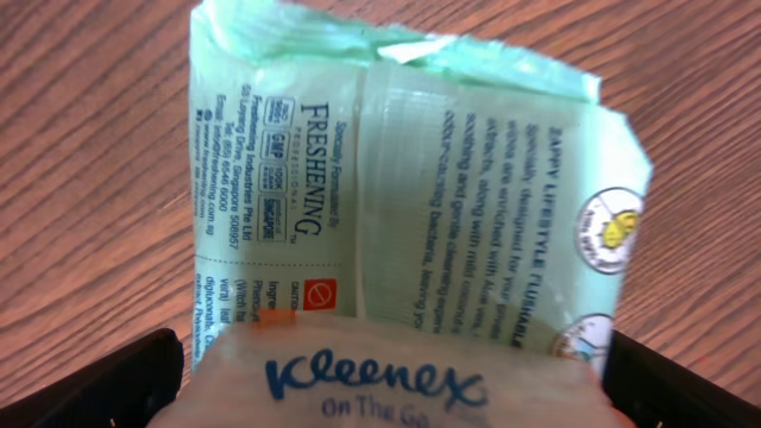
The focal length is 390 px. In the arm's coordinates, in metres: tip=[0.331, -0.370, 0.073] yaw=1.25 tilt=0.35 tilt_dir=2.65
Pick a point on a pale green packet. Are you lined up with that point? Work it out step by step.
Pale green packet: at (283, 58)
Where the gripper would land: (369, 271)
Error right in the picture: about -0.016 m
Error up in the picture: about 0.061 m
Picture right, in the arm's axes = (cos(yaw), sin(yaw)) = (cos(1.25), sin(1.25)) = (0.315, 0.949)
Picture up, in the arm's axes = (-sin(yaw), cos(yaw)) = (-0.949, 0.315)
Move = error right * picture right + error up * picture up = -0.016 * (0.315, 0.949) + 0.061 * (-0.949, 0.315) = (-0.063, 0.004) m
Goal = tip + move = (0.331, -0.370) + (-0.063, 0.004) = (0.268, -0.366) m
Distance to move = sqrt((-0.063)^2 + 0.004^2) = 0.063 m
Lined up (within 0.02 m)? 0.063 >= 0.02, so no
